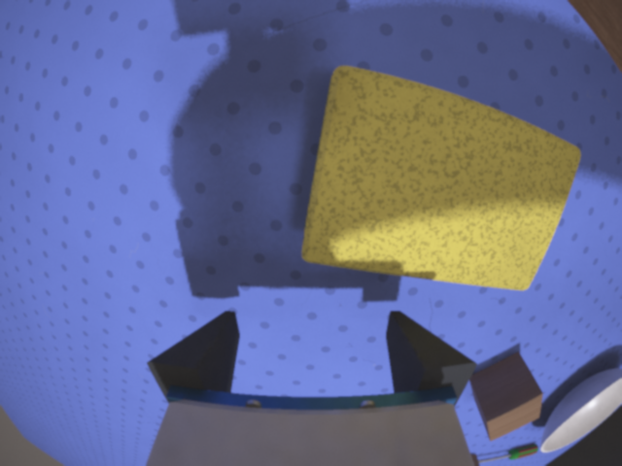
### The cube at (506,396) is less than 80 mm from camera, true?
no

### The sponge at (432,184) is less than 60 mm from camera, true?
no

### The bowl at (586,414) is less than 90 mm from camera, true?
no

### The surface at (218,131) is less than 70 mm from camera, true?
no

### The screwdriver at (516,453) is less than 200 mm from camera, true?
no

